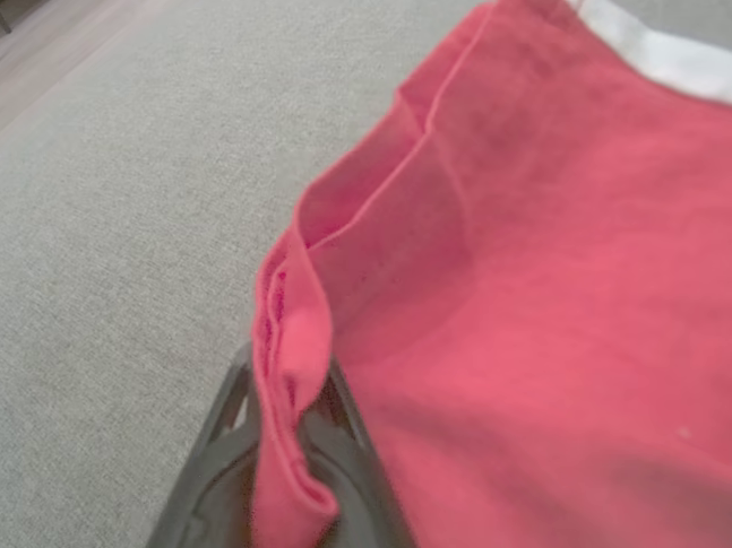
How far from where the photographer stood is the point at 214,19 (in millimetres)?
414

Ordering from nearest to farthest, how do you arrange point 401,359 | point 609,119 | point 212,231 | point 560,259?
point 401,359 → point 560,259 → point 609,119 → point 212,231

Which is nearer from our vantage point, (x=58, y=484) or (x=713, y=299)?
(x=713, y=299)

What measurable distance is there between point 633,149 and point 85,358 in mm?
219

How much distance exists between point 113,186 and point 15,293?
3.05 inches

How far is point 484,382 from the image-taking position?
0.151 metres

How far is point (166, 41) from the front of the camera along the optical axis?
42.1 cm

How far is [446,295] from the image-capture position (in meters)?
0.171

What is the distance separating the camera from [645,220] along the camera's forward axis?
0.186m

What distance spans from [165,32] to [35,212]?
0.685 feet

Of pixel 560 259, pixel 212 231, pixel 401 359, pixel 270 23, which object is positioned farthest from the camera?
pixel 270 23

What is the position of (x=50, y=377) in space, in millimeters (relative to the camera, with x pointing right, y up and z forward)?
(-134, -44, 218)

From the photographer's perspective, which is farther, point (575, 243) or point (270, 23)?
point (270, 23)

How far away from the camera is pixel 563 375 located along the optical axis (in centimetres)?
15.1

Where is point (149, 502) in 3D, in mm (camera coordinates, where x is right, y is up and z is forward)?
(-71, -76, 171)

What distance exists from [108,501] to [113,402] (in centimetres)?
3.8

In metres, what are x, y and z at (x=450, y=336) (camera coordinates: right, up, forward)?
(0.024, -0.018, 0.163)

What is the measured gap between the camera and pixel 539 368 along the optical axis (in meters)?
0.153

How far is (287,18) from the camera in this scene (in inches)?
14.42

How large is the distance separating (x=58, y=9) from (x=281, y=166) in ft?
6.818

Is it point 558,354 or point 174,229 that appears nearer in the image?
point 558,354

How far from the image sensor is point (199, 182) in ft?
0.875

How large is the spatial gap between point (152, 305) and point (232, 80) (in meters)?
0.166
